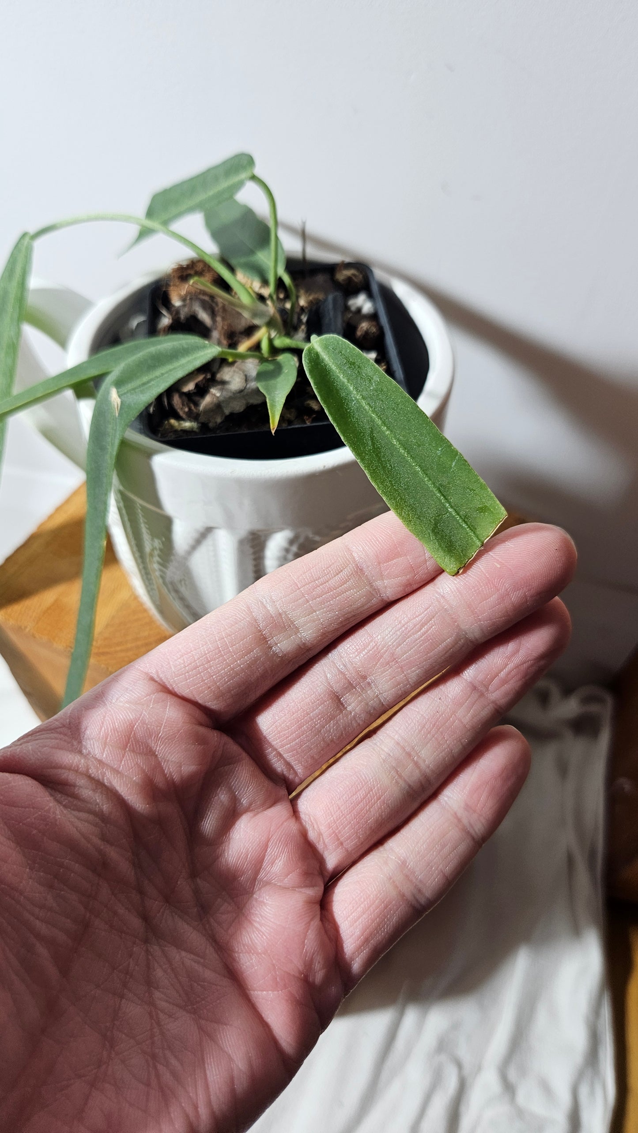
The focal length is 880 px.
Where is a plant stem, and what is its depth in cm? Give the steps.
Position in the image: (153, 229)
Opposite edges: (47, 224), (253, 299)
Apparent size = √((253 − 47)² + (299 − 224)²) = 219 px
Physical size ≈ 7.5 cm
Distance = focal length × physical size / apparent size = 880 × 7.5 / 219 = 30.1 cm
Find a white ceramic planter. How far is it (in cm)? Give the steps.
Position in the image: (220, 498)
Opposite edges: (36, 423), (441, 426)
Apparent size = √((441 − 36)² + (426 − 423)²) = 405 px
Physical size ≈ 13.6 cm
Distance = focal length × physical size / apparent size = 880 × 13.6 / 405 = 29.6 cm
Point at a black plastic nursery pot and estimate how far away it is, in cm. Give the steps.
Position in the image: (322, 323)
Opposite edges: (152, 438), (415, 323)
Apparent size = √((415 − 152)² + (438 − 323)²) = 287 px
Physical size ≈ 10.3 cm
Distance = focal length × physical size / apparent size = 880 × 10.3 / 287 = 31.6 cm
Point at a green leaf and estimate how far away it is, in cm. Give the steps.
Position in the image: (103, 454)
Opposite edges: (62, 702), (154, 339)
Apparent size = √((154 − 62)² + (702 − 339)²) = 374 px
Physical size ≈ 11.7 cm
Distance = focal length × physical size / apparent size = 880 × 11.7 / 374 = 27.5 cm
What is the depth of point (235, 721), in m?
0.311
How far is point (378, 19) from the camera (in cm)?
29.6
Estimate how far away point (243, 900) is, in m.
0.293
